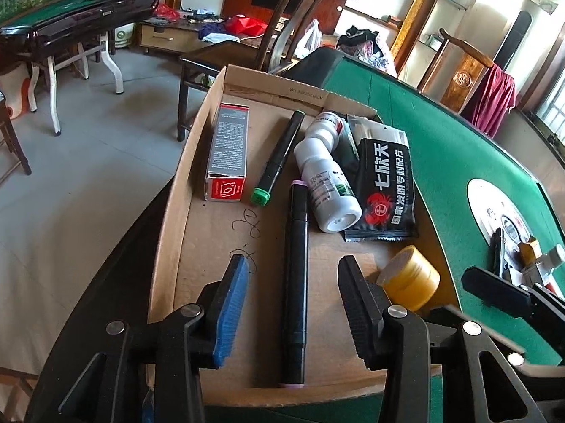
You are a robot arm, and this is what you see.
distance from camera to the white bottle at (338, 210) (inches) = 7.0
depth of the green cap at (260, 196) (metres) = 0.184
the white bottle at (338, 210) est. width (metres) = 0.029
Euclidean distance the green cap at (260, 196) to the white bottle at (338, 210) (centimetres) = 5.5
